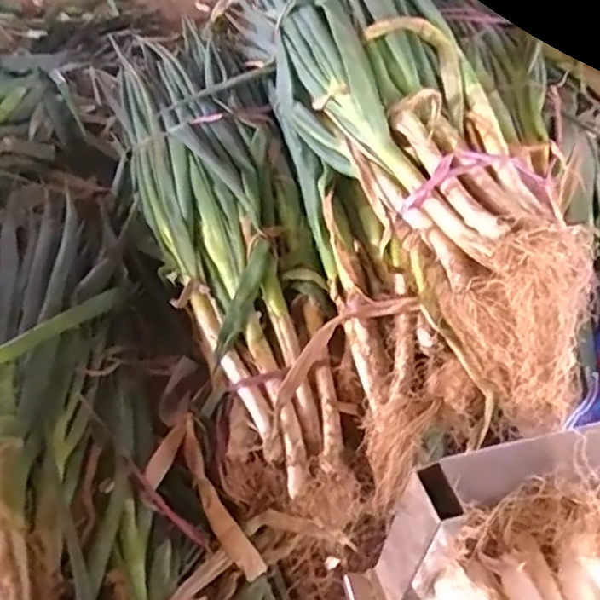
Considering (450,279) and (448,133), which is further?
(448,133)

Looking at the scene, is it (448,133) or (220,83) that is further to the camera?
(220,83)

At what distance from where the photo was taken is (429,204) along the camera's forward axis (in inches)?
31.77

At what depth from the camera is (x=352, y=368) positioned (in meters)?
0.854

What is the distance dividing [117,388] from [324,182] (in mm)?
436

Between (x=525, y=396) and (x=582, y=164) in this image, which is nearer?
(x=525, y=396)

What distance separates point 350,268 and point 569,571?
1.601 feet

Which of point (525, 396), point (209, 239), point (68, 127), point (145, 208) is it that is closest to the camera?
point (525, 396)

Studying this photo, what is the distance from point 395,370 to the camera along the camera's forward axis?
775 millimetres

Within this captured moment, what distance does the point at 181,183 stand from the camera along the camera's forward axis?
1096 millimetres

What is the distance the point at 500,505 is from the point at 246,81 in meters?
0.987

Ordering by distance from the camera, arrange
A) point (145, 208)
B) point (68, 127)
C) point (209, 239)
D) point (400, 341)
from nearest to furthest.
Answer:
point (400, 341) < point (209, 239) < point (145, 208) < point (68, 127)

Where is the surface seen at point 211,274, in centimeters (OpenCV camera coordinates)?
(-13.6, -3.9, 95.6)

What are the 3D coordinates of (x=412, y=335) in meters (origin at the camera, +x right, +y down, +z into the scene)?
(0.146, 0.046, 0.811)

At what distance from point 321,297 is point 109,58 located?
4.445 feet

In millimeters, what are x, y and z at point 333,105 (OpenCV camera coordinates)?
(53, -305, 975)

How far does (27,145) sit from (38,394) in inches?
32.38

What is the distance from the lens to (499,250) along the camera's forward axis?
2.325 ft

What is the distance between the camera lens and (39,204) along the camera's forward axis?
4.031 feet

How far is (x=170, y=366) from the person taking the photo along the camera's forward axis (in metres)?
1.008

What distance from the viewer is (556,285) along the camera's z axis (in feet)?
2.319

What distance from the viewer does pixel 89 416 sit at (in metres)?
0.832

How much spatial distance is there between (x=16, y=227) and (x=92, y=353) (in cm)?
41.1
